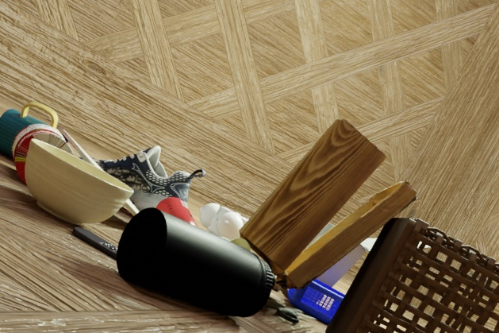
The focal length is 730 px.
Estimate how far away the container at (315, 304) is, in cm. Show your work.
Opposite edges: (288, 288), (334, 314)
True size parallel to the image plane: about 9.8 cm
Size in pixels = sqrt((334 - 288)^2 + (314 - 288)^2) = 53 px
Depth = focal length * true size / size in pixels = 730 * 9.8 / 53 = 135.0 cm
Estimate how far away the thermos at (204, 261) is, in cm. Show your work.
Opposite edges: (121, 236), (267, 302)
True size parallel to the image plane: about 18.8 cm
Size in pixels = sqrt((267 - 121)^2 + (302 - 236)^2) = 160 px
Depth = focal length * true size / size in pixels = 730 * 18.8 / 160 = 85.8 cm
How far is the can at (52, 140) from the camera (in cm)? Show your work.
Opposite edges: (16, 170), (66, 139)
True size parallel to the image plane: about 9.1 cm
Size in pixels = sqrt((66 - 16)^2 + (170 - 139)^2) = 59 px
Depth = focal length * true size / size in pixels = 730 * 9.1 / 59 = 112.6 cm
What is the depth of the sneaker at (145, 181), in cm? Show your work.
Opposite edges: (99, 159), (185, 206)
True size parallel to the image plane: about 18.5 cm
Size in pixels = sqrt((185 - 99)^2 + (206 - 159)^2) = 98 px
Depth = focal length * true size / size in pixels = 730 * 18.5 / 98 = 137.8 cm
